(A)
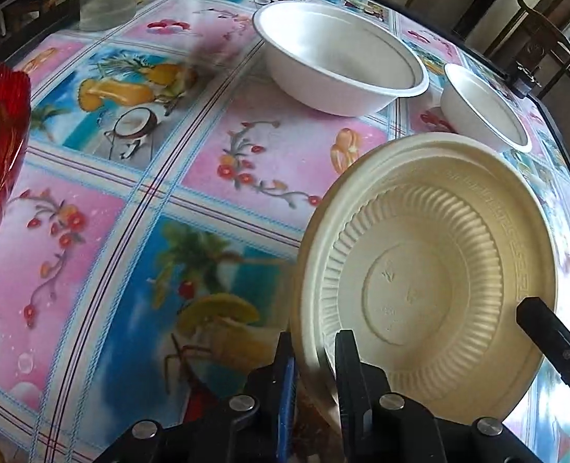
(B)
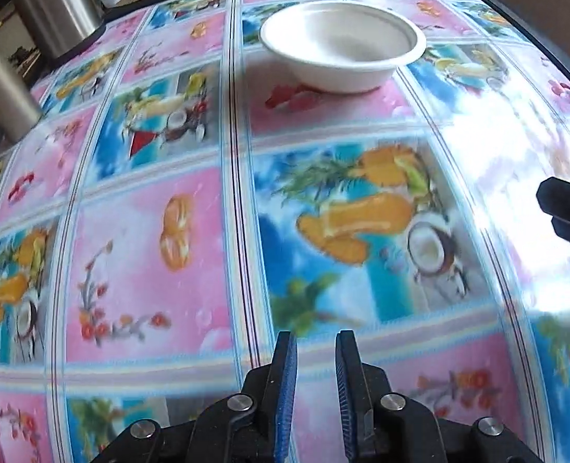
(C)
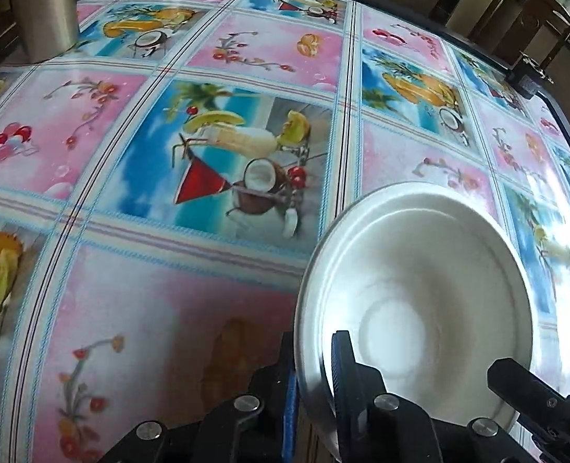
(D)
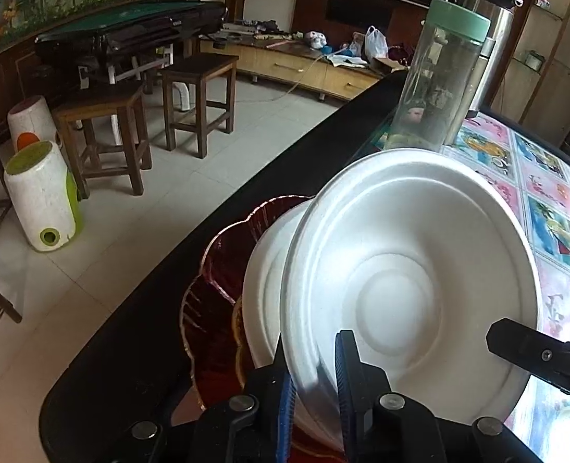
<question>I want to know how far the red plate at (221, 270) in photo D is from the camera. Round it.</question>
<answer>7 inches</answer>
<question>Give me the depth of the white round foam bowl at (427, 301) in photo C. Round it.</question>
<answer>6 inches</answer>
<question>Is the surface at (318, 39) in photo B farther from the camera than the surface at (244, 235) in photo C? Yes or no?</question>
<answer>yes</answer>
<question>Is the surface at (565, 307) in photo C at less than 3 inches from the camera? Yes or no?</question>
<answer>no</answer>
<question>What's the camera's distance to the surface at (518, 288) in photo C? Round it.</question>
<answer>5 inches</answer>
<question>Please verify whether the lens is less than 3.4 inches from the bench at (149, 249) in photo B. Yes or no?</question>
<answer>no</answer>
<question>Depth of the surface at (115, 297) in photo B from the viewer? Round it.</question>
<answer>7 inches</answer>
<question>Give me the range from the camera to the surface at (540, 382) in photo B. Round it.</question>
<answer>5 inches</answer>
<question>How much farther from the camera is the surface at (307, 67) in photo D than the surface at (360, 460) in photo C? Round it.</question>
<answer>83 inches</answer>
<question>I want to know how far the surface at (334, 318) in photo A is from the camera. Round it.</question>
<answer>5 inches</answer>
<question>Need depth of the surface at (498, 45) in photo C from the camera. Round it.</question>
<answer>42 inches</answer>
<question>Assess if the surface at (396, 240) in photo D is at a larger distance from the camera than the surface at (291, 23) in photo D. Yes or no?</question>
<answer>no</answer>
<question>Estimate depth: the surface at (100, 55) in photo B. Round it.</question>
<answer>15 inches</answer>
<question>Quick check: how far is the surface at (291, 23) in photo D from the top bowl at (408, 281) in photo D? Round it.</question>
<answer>113 inches</answer>
